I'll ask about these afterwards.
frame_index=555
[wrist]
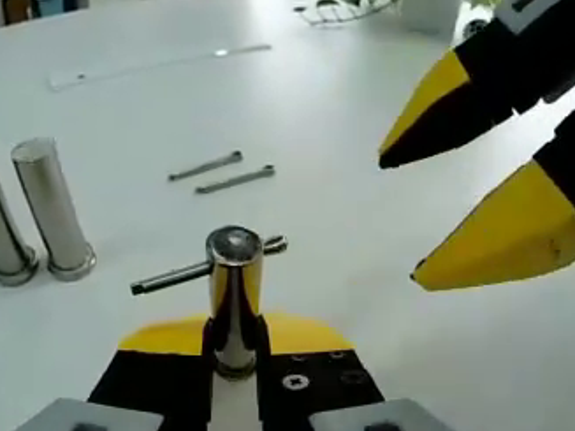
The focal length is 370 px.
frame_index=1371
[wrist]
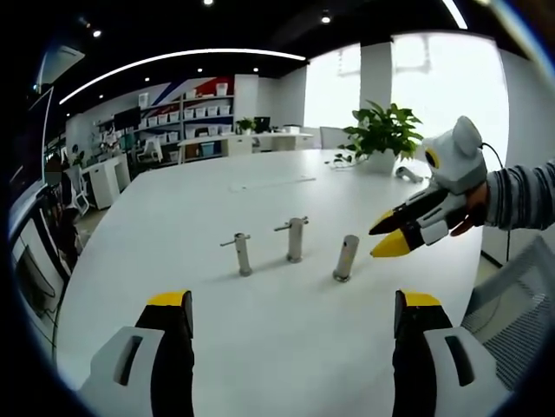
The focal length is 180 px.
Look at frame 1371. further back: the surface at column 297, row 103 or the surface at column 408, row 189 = surface at column 297, row 103
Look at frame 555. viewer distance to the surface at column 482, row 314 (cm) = 15.9
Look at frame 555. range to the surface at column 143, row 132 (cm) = 26.0
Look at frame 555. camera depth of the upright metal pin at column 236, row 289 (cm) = 9.2
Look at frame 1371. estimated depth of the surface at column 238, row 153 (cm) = 270.4
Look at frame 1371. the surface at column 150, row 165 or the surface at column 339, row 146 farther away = surface at column 150, row 165
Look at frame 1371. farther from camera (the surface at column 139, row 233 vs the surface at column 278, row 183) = surface at column 278, row 183
